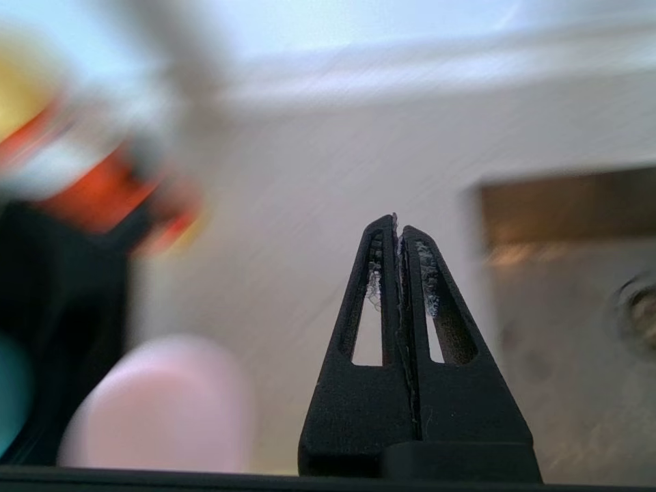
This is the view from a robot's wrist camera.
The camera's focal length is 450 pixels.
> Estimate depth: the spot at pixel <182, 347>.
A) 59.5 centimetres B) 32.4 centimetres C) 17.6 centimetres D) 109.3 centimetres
B) 32.4 centimetres
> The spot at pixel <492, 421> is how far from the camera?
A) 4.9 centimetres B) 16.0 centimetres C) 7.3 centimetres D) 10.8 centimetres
C) 7.3 centimetres
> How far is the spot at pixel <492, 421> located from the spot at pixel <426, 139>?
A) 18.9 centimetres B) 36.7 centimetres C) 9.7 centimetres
B) 36.7 centimetres
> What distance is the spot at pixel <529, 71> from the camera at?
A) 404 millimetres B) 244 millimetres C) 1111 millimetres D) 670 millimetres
A) 404 millimetres
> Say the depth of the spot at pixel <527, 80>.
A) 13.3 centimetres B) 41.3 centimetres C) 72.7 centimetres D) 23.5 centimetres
B) 41.3 centimetres
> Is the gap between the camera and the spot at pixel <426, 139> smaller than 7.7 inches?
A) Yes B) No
B) No
